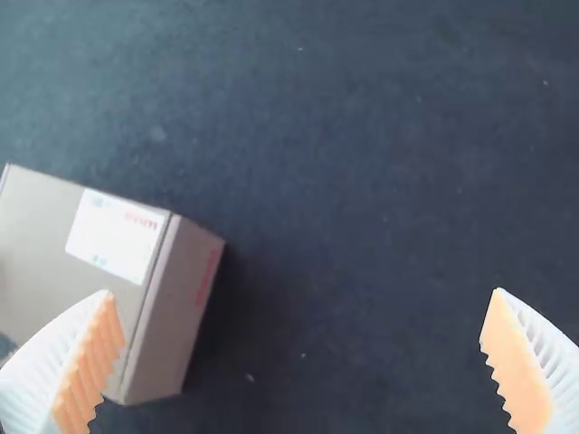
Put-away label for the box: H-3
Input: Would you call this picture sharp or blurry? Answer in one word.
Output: Blurry
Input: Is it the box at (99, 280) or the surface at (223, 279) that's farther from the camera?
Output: surface at (223, 279)
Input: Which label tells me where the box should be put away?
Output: The box should be put away at H-3.
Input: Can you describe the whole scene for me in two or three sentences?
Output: A greyish-brown box with a white label and some red print rests on a dark surface at the left. The rest of the surface is mostly bare, with a few pale specks. Two white gripper fingers with ribbed, pale orange inner sides reach in from the lower corners.
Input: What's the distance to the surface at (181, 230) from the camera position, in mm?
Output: 302
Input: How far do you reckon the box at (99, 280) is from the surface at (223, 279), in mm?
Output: 108
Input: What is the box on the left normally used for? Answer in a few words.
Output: Holding or packaging items
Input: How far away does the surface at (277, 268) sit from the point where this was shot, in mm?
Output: 370
